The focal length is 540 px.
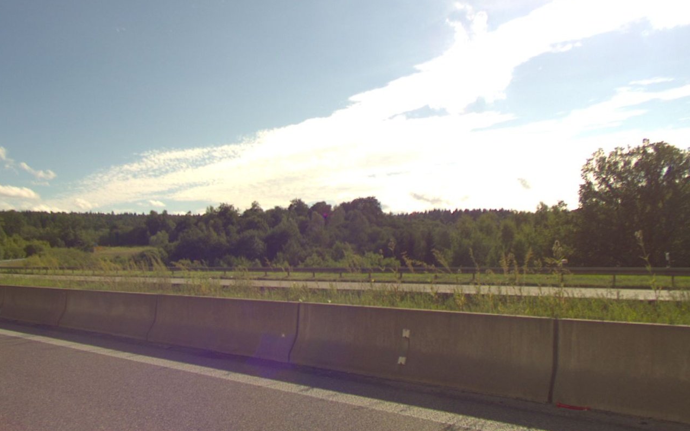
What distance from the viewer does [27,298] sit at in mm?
12804

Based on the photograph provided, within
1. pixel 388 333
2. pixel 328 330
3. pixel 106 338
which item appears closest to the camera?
pixel 388 333

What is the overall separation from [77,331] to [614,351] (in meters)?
10.0

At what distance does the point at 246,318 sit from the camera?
8.33 m

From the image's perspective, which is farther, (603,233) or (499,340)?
(603,233)

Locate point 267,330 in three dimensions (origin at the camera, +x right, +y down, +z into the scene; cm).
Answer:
(-118, 170, 806)

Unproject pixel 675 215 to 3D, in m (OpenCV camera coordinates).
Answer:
(30.86, 0.16, 55.04)

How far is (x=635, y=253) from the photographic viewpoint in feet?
181

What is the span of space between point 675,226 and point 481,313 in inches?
2357

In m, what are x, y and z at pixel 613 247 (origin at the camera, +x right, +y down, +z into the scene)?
(28.28, 3.46, 61.05)

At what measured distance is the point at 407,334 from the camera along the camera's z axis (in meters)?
6.70

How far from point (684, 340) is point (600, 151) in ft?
213

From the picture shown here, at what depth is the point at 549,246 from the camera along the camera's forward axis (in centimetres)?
6493

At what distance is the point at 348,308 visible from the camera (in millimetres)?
7255

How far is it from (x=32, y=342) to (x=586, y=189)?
6399 cm

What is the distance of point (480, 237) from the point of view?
76344 millimetres

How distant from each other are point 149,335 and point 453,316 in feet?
19.0

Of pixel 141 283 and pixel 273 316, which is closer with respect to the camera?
pixel 273 316

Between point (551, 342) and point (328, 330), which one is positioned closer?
point (551, 342)

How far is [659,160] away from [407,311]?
5952 centimetres

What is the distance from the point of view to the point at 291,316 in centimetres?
780

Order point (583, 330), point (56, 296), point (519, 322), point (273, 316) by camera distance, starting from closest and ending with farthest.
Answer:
1. point (583, 330)
2. point (519, 322)
3. point (273, 316)
4. point (56, 296)

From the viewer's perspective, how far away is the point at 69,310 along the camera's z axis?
11518 millimetres
